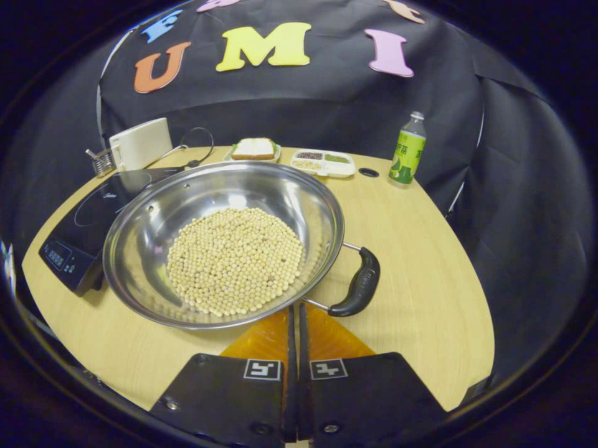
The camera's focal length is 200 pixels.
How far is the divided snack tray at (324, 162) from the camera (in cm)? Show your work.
Real size ~ 16.2 cm
Edges: (291, 160), (355, 166)
Size in the image = sqrt((355 - 291)**2 + (166 - 160)**2) = 64 px
Depth = focal length * real size / size in the image = 200 * 16.2 / 64 = 50.6 cm
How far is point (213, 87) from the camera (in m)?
0.538
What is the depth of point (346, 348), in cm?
8.5
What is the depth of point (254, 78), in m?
0.527
